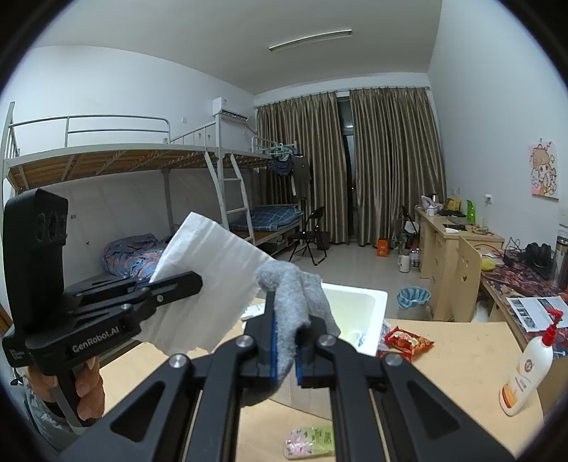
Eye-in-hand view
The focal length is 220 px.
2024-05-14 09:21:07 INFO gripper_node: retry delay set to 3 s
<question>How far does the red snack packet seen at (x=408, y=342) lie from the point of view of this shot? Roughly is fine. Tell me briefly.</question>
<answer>Looks like 1ft.</answer>
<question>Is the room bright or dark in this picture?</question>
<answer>The room is bright and evenly lit.</answer>
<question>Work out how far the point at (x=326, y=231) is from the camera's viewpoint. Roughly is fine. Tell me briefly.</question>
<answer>About 13ft.</answer>
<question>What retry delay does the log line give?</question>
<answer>3 s</answer>
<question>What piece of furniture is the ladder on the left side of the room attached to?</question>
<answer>The raised bunk bed</answer>
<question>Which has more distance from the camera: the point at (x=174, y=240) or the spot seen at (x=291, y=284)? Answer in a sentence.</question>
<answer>I think the point at (x=174, y=240).</answer>
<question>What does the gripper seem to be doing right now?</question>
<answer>It seems to be handling a soft grey cloth over a white bin on the table.</answer>
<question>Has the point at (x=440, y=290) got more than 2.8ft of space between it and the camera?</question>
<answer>Yes.</answer>
